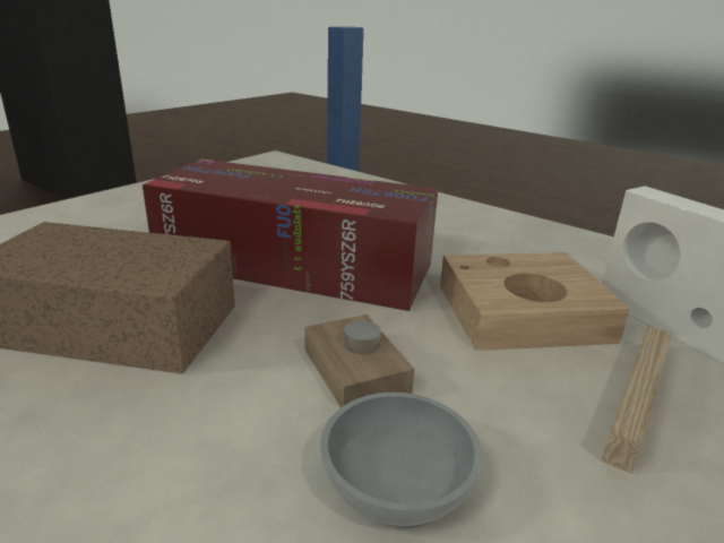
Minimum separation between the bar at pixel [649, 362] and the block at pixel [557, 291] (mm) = 13
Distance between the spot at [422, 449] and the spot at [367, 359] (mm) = 66
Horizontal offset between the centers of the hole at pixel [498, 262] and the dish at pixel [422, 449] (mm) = 210
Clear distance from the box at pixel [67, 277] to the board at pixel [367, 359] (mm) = 65
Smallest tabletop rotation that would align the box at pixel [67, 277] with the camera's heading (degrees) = 81
